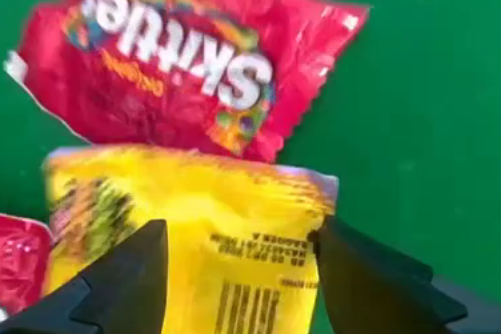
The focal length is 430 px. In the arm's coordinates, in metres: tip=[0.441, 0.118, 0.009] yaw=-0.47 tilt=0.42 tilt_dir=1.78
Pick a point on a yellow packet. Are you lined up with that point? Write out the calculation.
Yellow packet: at (199, 282)
Where the gripper would land: (247, 236)
Error right in the image ~ -0.012 m
Error up in the image ~ -0.013 m
Image right, in the arm's axes = (cos(yaw), sin(yaw)) = (cos(-0.47), sin(-0.47)) = (0.892, -0.453)
Image up, in the arm's axes = (-sin(yaw), cos(yaw)) = (0.453, 0.892)
Move = error right * image right + error up * image up = -0.012 * (0.892, -0.453) + (-0.013) * (0.453, 0.892) = (-0.017, -0.006) m
Goal = tip + move = (0.441, 0.118) + (-0.017, -0.006) = (0.424, 0.112) m
Distance to move = sqrt((-0.017)**2 + (-0.006)**2) = 0.018 m
Lined up (within 0.02 m)? 0.018 < 0.02, so yes
